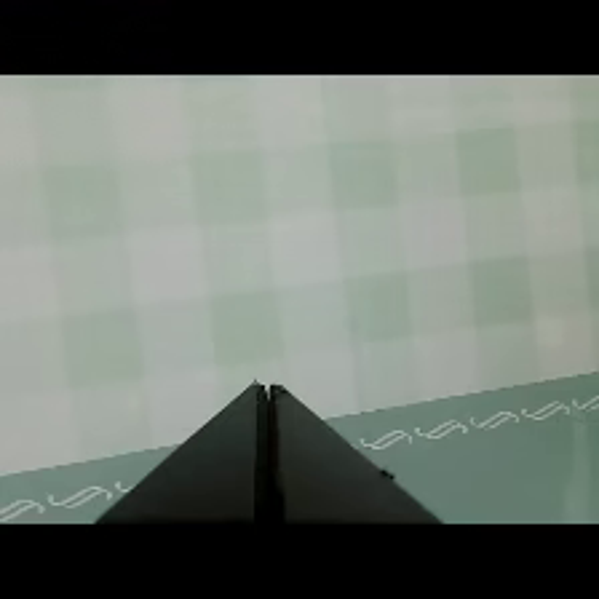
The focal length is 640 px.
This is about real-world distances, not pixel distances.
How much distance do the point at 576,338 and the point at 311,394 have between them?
0.172 metres

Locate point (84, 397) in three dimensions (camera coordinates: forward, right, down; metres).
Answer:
(0.342, -0.104, 0.046)

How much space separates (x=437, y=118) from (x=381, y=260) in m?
0.091

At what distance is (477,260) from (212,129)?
0.173 m

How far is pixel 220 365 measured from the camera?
356 millimetres

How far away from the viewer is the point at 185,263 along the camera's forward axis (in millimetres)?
352

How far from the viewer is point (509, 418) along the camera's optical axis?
39.0 cm

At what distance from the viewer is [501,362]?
38.9cm

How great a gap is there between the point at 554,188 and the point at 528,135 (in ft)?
0.121

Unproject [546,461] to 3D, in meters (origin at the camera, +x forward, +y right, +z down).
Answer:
(0.395, 0.164, 0.093)

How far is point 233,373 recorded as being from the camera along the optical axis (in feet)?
1.174

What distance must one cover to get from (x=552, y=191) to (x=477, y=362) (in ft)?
0.379

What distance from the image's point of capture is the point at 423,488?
0.379 meters

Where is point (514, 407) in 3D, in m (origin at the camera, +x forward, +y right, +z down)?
(0.391, 0.143, 0.060)

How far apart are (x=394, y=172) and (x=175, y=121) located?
12.8 cm

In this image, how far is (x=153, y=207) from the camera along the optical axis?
0.349m

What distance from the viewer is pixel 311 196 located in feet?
1.198

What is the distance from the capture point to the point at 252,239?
1.178ft
